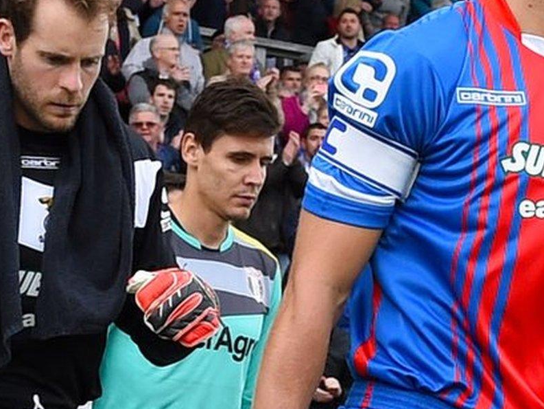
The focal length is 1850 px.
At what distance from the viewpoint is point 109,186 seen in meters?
5.00

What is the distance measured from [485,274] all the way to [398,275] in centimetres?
17

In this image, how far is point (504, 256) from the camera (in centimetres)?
360

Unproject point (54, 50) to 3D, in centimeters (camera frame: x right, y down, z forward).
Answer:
(-56, -40, 483)

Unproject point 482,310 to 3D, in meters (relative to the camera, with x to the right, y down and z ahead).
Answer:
(0.41, 0.21, 3.60)

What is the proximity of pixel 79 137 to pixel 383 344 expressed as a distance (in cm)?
165

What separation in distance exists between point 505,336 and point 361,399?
0.31 meters

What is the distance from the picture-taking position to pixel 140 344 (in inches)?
202

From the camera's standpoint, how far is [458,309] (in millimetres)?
3595

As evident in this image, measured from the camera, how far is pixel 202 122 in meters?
6.59

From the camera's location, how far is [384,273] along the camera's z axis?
3652mm

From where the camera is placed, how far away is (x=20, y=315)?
4683 mm

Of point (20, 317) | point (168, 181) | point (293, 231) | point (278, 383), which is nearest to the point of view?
point (278, 383)

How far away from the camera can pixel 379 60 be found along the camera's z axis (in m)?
3.60

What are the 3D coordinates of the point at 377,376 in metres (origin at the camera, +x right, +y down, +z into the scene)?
(0.21, 0.34, 3.63)

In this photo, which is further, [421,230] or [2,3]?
[2,3]

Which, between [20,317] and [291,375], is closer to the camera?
[291,375]

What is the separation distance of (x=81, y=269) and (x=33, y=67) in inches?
21.4

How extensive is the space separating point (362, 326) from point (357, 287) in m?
0.08

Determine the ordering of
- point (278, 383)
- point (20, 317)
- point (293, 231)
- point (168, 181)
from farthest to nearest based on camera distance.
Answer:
point (293, 231)
point (168, 181)
point (20, 317)
point (278, 383)

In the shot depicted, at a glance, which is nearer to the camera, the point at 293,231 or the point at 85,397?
the point at 85,397

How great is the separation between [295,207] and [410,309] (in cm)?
1141

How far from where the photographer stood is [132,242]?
5077 millimetres
